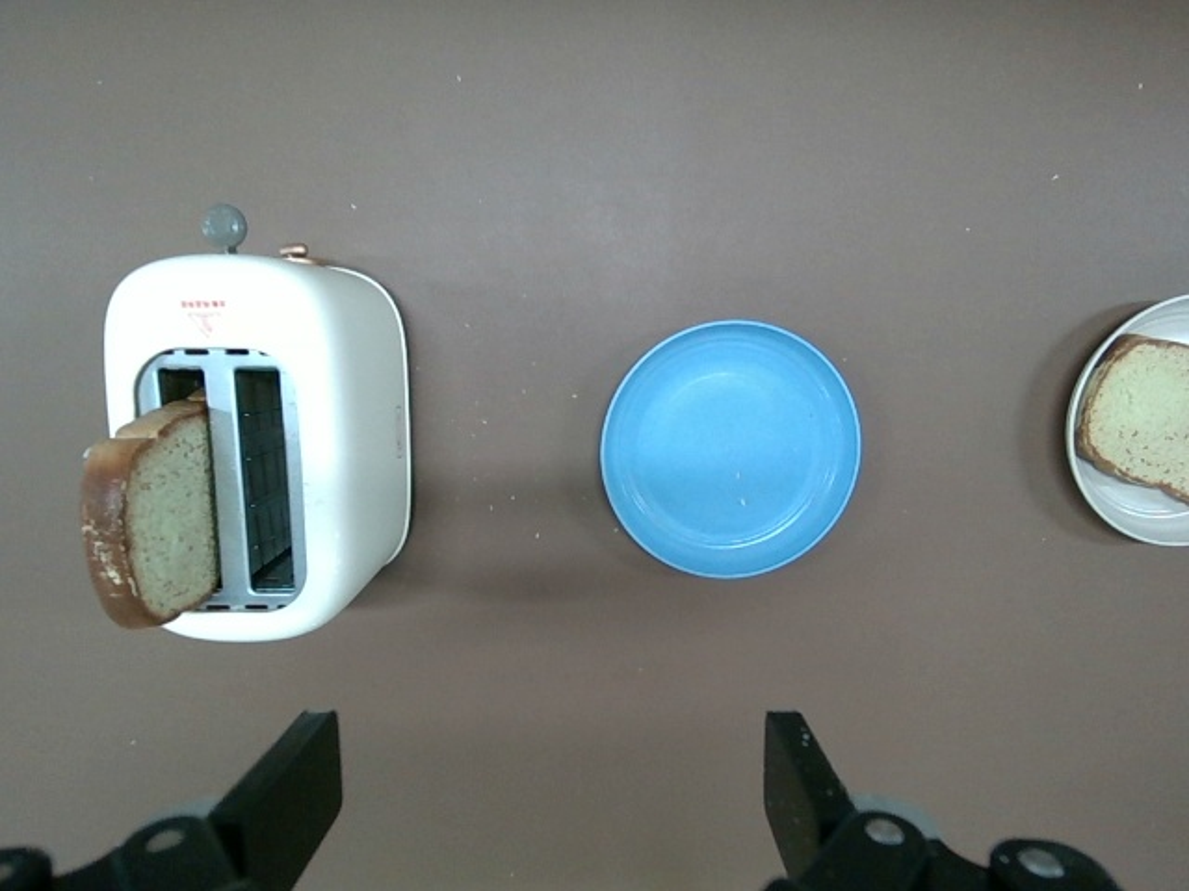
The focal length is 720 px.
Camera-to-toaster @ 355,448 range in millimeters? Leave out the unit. 422
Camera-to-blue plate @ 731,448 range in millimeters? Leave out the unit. 563
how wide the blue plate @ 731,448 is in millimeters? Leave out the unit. 201
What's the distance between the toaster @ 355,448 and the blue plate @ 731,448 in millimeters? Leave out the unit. 283
